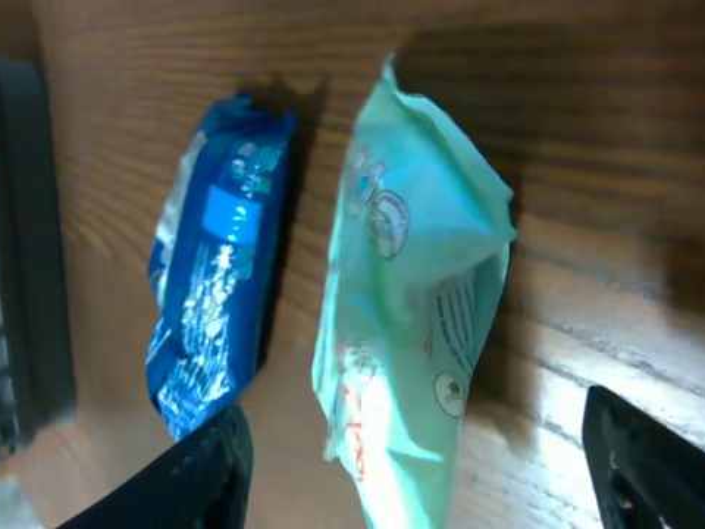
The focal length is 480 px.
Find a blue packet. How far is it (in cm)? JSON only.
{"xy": [210, 262], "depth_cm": 18.0}
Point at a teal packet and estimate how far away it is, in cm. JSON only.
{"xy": [423, 228], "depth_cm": 9.9}
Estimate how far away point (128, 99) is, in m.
0.271
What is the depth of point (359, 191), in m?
0.112
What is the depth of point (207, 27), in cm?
21.0
